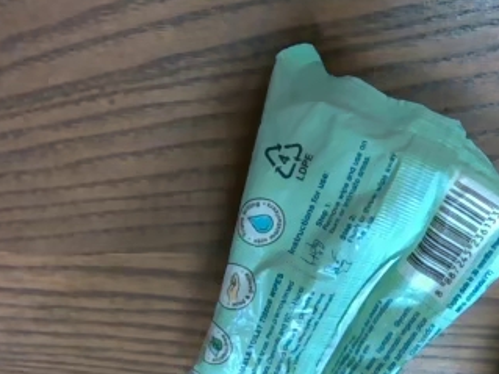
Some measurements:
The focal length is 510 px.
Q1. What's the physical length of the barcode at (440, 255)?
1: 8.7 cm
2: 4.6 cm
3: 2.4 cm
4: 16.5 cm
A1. 3

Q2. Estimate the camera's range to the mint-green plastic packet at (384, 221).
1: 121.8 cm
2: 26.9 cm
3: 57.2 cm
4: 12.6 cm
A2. 4

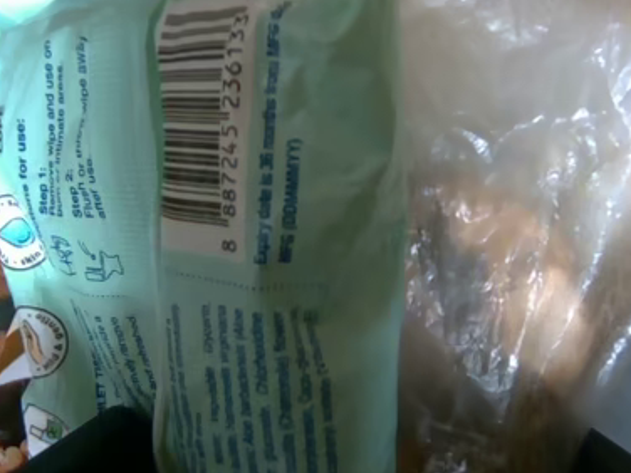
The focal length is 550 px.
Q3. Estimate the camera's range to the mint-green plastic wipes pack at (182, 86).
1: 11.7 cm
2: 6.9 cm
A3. 2

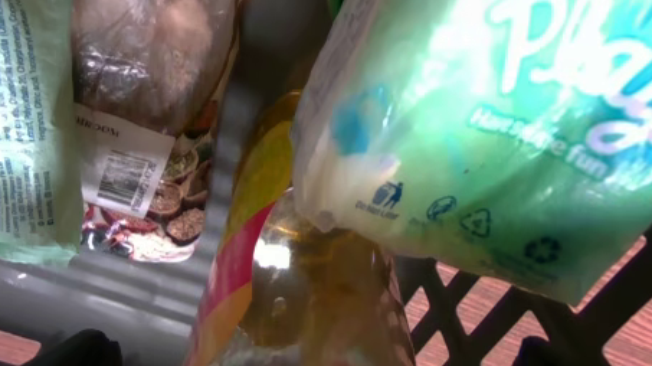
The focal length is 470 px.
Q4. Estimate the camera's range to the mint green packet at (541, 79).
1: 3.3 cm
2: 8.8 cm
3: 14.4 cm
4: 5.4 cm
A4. 4

